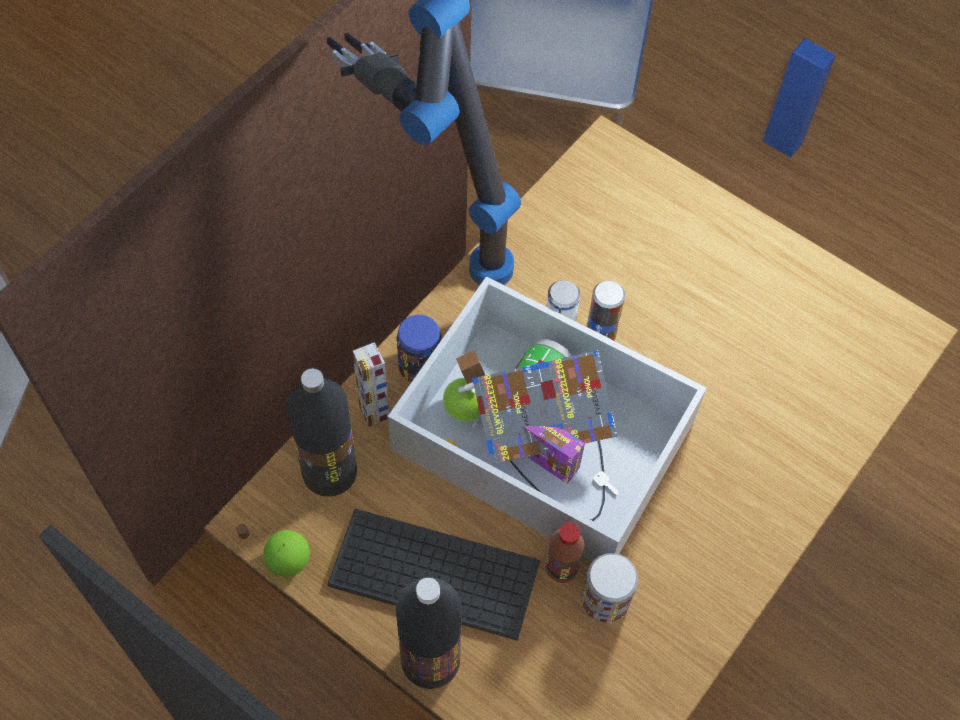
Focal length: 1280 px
What's the distance between the jar at (416, 344) and the bottle at (322, 434)? In meters, please. Return JSON. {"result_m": 0.27}
From the camera, how far is the can at (606, 308)? In meters, please. Return JSON. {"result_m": 2.07}
Find the distance between the bottle at (322, 434) and the camera. In meters, please. Return JSON. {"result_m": 1.84}
distance from the box at (371, 384) to the can at (606, 308)? In meters, please. Return JSON. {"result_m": 0.40}
What distance separates the box at (371, 384) from the camera? In meters, please. Return JSON. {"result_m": 1.98}
The spot at pixel (184, 238) is how far from the camera? In meters, please. Return JSON. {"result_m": 2.10}
Can you tell how far the spot at pixel (35, 399) is from the camera? In meters, please. Return JSON. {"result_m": 3.01}
